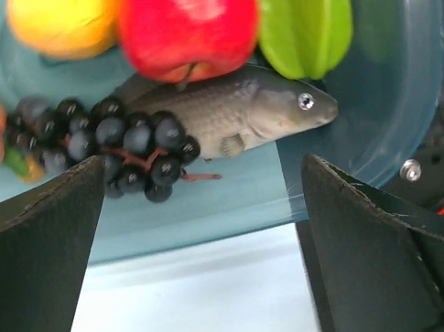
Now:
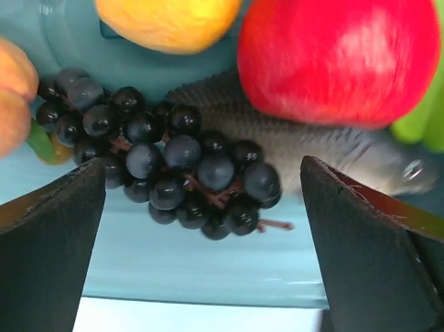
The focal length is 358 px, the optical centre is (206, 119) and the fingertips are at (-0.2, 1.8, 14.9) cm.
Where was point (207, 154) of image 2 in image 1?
[130, 128]
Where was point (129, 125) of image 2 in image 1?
[70, 123]
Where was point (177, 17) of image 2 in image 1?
[66, 23]
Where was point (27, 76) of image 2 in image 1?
out of view
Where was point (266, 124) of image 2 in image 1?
[178, 97]
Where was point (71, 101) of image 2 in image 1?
[26, 119]
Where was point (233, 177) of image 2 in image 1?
[151, 139]
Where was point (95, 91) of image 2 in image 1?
[42, 106]
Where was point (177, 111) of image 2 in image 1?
[104, 103]
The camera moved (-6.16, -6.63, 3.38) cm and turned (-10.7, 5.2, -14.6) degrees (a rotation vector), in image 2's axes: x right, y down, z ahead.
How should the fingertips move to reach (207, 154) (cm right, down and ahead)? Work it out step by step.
Same point in image 1: (130, 128)
Lens distortion: small
Without the rotation = (130, 128) rotated by (10.7, -5.2, 14.6) degrees = (103, 36)
Shift in y = 36 - 154 = -118 px
Pixels from centre = 36 - 119 = -83 px
Depth = (focal length * move down - pixels from centre * move ahead) / shift = (358 * (-6.63) - (-83) * 3.38) / (-118) = (-2373.54 - (-280.54)) / (-118) = -2093 / (-118) = 17.7 cm
Right of the camera = (x - centre x) * depth / focal length = (207 - 206) * 17.7 / 358 = 0.0 cm
Down from the camera = (y - centre y) * depth / focal length = (154 - 119) * 17.7 / 358 = 1.7 cm
From the fingertips = (right, down, depth) - fingertips = (0.0, 1.7, 17.7) - (-0.2, 1.8, 14.9) = (0.2, -0.1, 2.8) cm
Between the fingers? no
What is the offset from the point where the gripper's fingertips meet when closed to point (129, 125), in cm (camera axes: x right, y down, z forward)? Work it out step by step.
Same point in image 1: (70, 123)
Lens distortion: small
Without the rotation = (70, 123) rotated by (10.7, -5.2, 14.6) degrees = (40, 14)
Shift in y = 14 - 125 = -111 px
Pixels from centre = 14 - 119 = -105 px
Depth = (focal length * move down - pixels from centre * move ahead) / shift = (358 * (-6.63) - (-105) * 3.38) / (-111) = (-2373.54 - (-354.9)) / (-111) = -2018.64 / (-111) = 18.2 cm
Right of the camera = (x - centre x) * depth / focal length = (129 - 206) * 18.2 / 358 = -3.9 cm
Down from the camera = (y - centre y) * depth / focal length = (125 - 119) * 18.2 / 358 = 0.3 cm
From the fingertips = (right, down, depth) - fingertips = (-3.9, 0.3, 18.2) - (-0.2, 1.8, 14.9) = (-3.7, -1.5, 3.3) cm
Between the fingers? no
